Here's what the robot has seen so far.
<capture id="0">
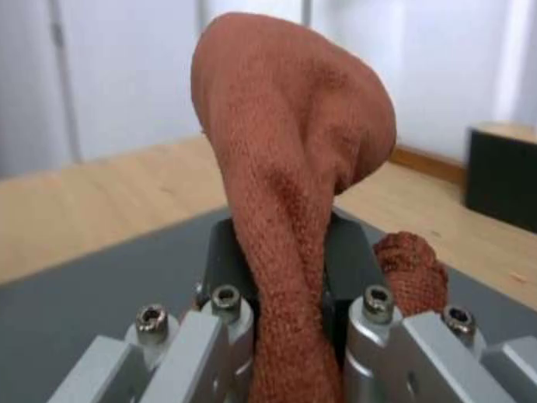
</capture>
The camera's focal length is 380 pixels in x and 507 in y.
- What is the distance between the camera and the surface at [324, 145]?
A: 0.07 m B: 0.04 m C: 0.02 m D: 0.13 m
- D
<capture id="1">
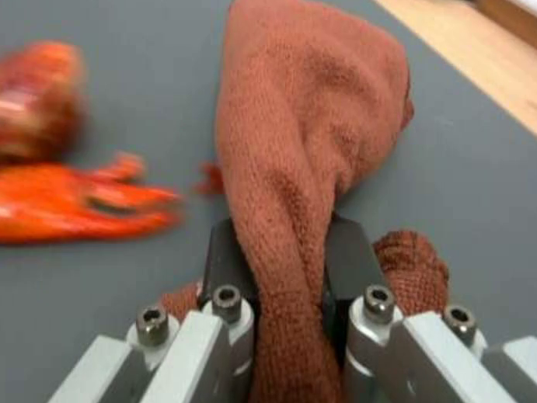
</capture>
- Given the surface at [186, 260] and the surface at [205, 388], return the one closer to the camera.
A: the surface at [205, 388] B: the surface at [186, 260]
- A
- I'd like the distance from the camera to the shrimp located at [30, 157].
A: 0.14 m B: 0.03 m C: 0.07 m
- A
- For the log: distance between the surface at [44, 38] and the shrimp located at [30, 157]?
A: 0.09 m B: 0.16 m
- A
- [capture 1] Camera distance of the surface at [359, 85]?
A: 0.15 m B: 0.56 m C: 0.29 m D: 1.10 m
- A
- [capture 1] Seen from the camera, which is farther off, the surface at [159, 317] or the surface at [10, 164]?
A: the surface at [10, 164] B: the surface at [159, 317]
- A
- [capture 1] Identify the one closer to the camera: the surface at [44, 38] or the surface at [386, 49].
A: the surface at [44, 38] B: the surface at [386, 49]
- B
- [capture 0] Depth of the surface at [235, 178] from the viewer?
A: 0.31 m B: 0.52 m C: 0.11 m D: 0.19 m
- C
